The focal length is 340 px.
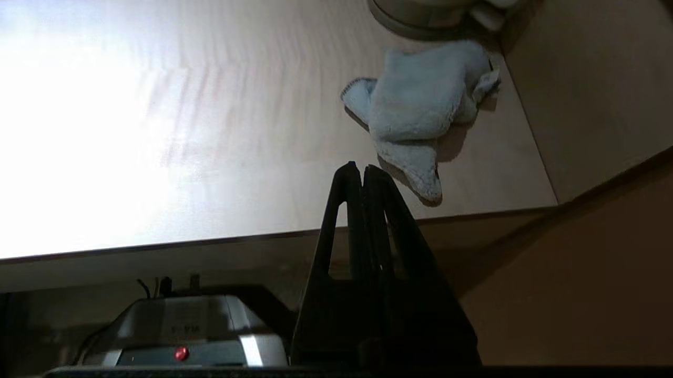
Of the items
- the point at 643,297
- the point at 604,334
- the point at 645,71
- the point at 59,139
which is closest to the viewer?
the point at 645,71

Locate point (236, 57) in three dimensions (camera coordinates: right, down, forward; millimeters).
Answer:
(-116, -152, 389)

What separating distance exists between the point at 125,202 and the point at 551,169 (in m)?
0.423

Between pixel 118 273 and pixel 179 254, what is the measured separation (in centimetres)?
10.9

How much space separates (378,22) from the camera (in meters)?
0.411

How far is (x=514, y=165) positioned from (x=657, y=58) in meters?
0.142

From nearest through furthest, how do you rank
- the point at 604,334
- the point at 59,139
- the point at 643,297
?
the point at 643,297, the point at 604,334, the point at 59,139

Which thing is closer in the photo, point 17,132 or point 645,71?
point 645,71

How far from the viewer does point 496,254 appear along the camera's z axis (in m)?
0.480

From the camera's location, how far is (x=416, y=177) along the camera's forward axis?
0.316 metres

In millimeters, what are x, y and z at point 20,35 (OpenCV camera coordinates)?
(-369, -179, 394)

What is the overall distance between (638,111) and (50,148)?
1.710 feet

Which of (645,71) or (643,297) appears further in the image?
(643,297)

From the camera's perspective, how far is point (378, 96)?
1.012 ft

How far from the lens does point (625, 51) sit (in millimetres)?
247

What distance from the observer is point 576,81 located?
29.5cm

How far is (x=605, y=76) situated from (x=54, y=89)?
53.2 cm

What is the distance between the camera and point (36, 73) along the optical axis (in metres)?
0.376

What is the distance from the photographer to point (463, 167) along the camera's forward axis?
1.143 ft

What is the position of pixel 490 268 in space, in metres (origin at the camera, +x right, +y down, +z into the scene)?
(0.223, 0.115, 0.494)

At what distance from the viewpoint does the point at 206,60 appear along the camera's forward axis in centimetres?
38.7

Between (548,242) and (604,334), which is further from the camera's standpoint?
(548,242)

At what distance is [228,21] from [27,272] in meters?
0.349
